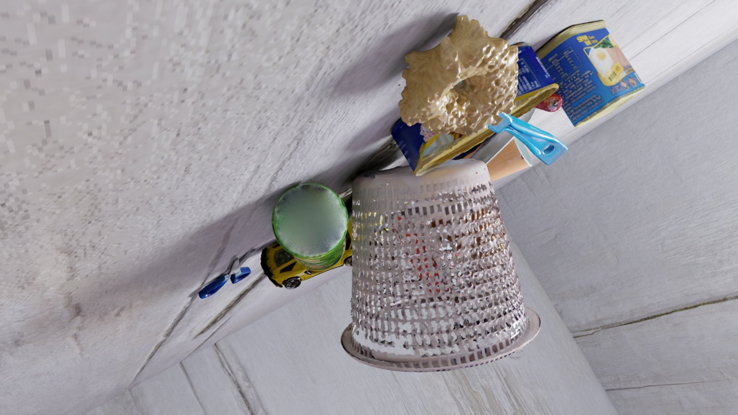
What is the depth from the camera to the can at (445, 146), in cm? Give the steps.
Opposite edges: (416, 175), (558, 86)
Actual span parallel to the image plane: about 15.3 cm
Span in the image = sqrt((558 - 416)^2 + (175 - 86)^2) = 168 px
Focal length: about 530 px
Distance = focal length * actual span / span in the image = 530 * 15.3 / 168 = 48.3 cm
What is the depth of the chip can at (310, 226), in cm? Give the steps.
Opposite edges: (310, 183), (310, 270)
Actual span parallel to the image plane: about 9.6 cm
Span in the image = 270 - 183 = 87 px
Distance = focal length * actual span / span in the image = 530 * 9.6 / 87 = 58.5 cm
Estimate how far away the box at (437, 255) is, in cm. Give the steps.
Opposite edges: (444, 193), (444, 301)
Actual span parallel to the image plane: about 18.3 cm
Span in the image = 301 - 193 = 108 px
Distance = focal length * actual span / span in the image = 530 * 18.3 / 108 = 89.8 cm
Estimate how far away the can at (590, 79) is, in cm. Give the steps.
Opposite edges: (562, 30), (612, 110)
Actual span parallel to the image plane: about 9.5 cm
Span in the image = sqrt((612 - 562)^2 + (110 - 30)^2) = 94 px
Distance = focal length * actual span / span in the image = 530 * 9.5 / 94 = 53.6 cm
